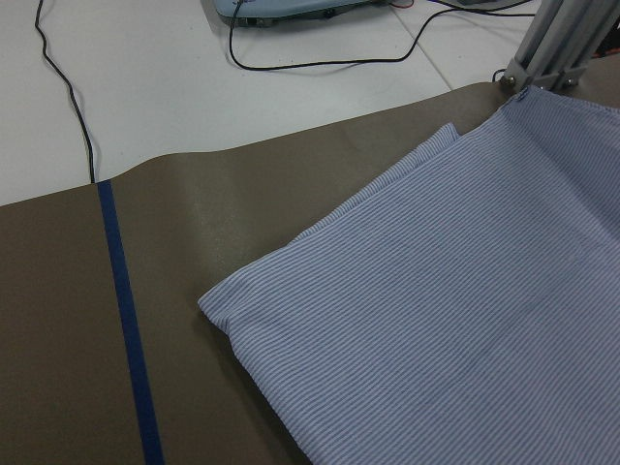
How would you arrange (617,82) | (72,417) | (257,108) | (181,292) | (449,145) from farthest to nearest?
1. (257,108)
2. (617,82)
3. (449,145)
4. (181,292)
5. (72,417)

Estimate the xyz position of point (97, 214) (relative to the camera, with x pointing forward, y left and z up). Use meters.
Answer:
(0.338, 0.160, 0.015)

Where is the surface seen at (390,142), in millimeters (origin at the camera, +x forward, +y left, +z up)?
(386, -69, 79)

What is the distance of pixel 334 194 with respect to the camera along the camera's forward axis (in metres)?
0.36

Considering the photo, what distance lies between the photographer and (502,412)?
27.6 cm

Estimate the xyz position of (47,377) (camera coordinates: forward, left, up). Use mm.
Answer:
(278, 162, -88)

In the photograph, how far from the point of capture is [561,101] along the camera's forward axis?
0.36 metres

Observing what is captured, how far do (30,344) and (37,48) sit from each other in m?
0.47

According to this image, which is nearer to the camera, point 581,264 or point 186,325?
point 186,325

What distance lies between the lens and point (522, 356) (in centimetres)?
29.5

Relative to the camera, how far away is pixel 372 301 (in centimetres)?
31.1

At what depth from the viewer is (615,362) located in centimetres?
29.4

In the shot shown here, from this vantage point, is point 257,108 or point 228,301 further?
point 257,108

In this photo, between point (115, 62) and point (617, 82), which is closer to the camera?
point (617, 82)

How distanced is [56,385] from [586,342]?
0.34m

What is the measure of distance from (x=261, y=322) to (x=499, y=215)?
0.666 ft

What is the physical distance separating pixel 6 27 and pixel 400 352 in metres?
0.67

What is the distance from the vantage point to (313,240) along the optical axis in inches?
12.75

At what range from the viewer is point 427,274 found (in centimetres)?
32.4

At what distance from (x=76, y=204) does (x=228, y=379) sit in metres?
0.18

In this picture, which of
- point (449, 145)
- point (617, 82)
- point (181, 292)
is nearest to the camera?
point (181, 292)

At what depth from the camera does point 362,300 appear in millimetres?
311

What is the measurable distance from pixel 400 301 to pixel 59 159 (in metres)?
0.41
